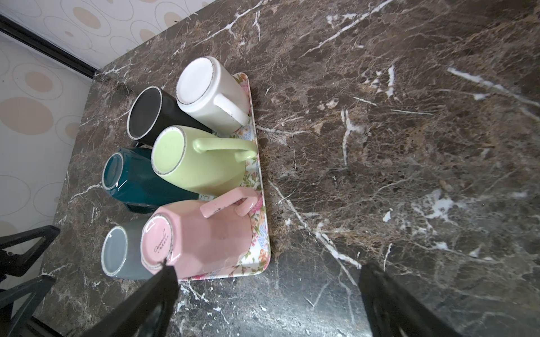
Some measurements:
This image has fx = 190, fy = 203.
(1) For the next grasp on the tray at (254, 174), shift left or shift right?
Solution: left
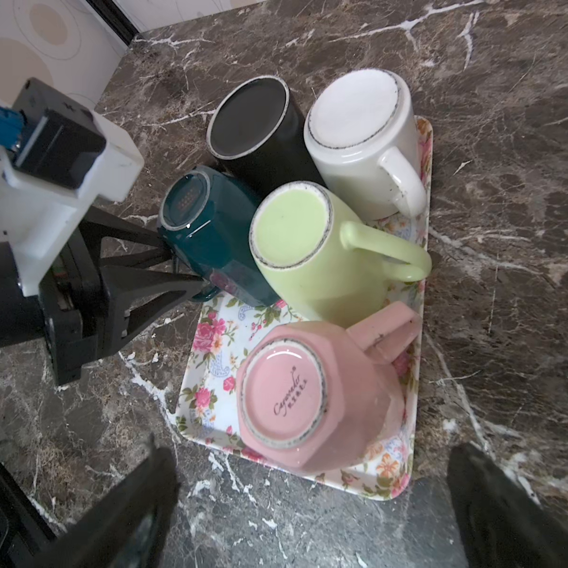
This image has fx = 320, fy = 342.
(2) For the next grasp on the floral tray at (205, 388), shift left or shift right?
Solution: left
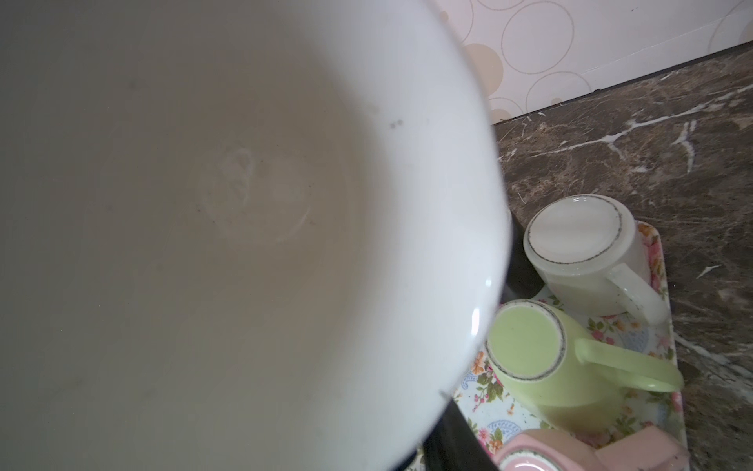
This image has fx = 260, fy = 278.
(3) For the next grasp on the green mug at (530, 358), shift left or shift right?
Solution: right
